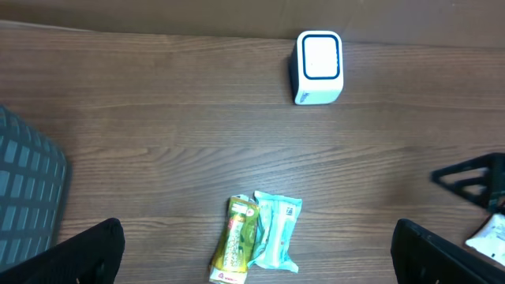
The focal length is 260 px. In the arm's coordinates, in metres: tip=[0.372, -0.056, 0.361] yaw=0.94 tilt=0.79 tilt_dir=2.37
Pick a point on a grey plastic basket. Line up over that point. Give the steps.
Grey plastic basket: at (35, 170)
Going straight down, the gripper lands at: (223, 230)
Error right in the image: about -0.251 m
Error up in the image: about 0.072 m
Image right, in the arm's axes = (cos(yaw), sin(yaw)) = (cos(0.94), sin(0.94)) = (0.590, 0.808)
Image up, in the arm's axes = (-sin(yaw), cos(yaw)) = (-0.808, 0.590)
Move = error right * image right + error up * image up = -0.251 * (0.590, 0.808) + 0.072 * (-0.808, 0.590) = (-0.206, -0.160) m
New position = tip + move = (0.372, -0.056) + (-0.206, -0.160) = (0.166, -0.216) m
Distance to move = sqrt((-0.206)^2 + (-0.160)^2) = 0.261 m
Already lined up (within 0.02 m)? 0.261 >= 0.02, so no
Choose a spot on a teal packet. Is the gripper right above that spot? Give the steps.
Teal packet: at (279, 207)
Going straight down, the gripper lands at: (223, 230)
Error right in the image: about 0.095 m
Error up in the image: about 0.037 m
Image right, in the arm's axes = (cos(yaw), sin(yaw)) = (cos(0.94), sin(0.94)) = (0.590, 0.808)
Image up, in the arm's axes = (-sin(yaw), cos(yaw)) = (-0.808, 0.590)
Move = error right * image right + error up * image up = 0.095 * (0.590, 0.808) + 0.037 * (-0.808, 0.590) = (0.026, 0.099) m
New position = tip + move = (0.372, -0.056) + (0.026, 0.099) = (0.398, 0.043) m
Distance to move = sqrt(0.026^2 + 0.099^2) = 0.102 m
Lined up (within 0.02 m)? 0.102 >= 0.02, so no
